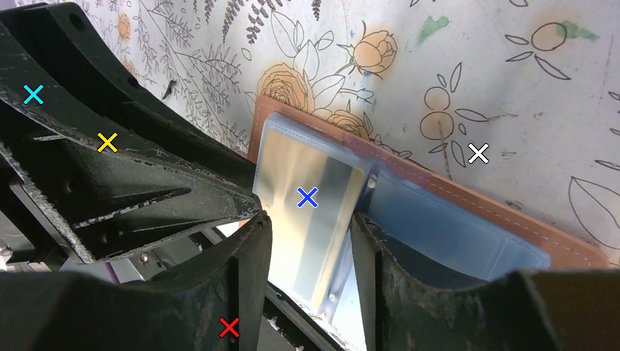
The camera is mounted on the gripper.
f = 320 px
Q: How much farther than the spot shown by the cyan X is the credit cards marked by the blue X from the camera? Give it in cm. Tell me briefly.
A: 5.3 cm more distance.
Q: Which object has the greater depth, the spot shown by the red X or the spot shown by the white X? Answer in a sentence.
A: The spot shown by the white X is the farther one.
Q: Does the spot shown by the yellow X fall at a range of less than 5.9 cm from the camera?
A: No
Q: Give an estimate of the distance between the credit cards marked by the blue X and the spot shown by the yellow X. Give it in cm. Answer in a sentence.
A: I get 8.8 cm.
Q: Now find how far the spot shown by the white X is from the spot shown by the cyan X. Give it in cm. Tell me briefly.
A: Straight line: 15.6 cm.
